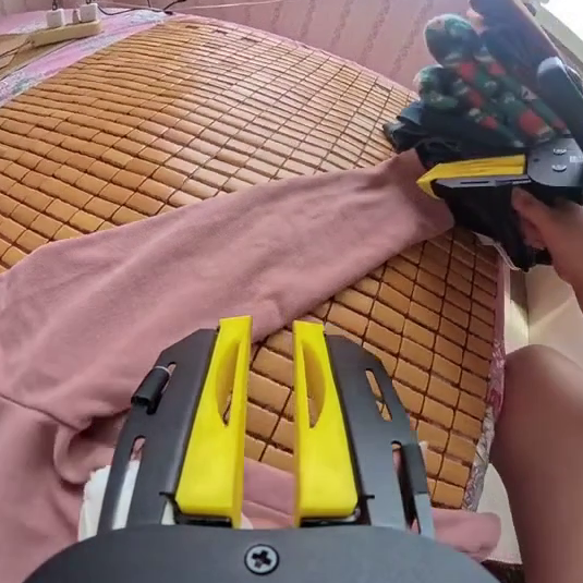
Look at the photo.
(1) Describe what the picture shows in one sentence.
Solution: A pink long-sleeved garment lies on a brown tiled mat in front of a black gripper with yellow fingertips, while a person at the right holds a second similar gripper near a pile of dark and patterned fabric.
(2) Depth estimate for the spot seen at x=74, y=331, please. (in cm)
Solution: 19.6cm
(3) farther from camera: pixel x=153, y=331 or pixel x=209, y=102?
Solution: Pixel x=209, y=102
(4) How far off is the spot seen at x=74, y=331 from pixel x=162, y=195? (in cm)
Solution: 17.6cm
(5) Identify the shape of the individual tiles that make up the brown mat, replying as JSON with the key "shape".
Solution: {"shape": "rectangular"}
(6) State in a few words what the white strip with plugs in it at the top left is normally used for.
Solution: Supplying power to electrical devices
(7) Quick sanity check: pixel x=162, y=195 more than 57cm out from the camera? True or false?
Solution: False
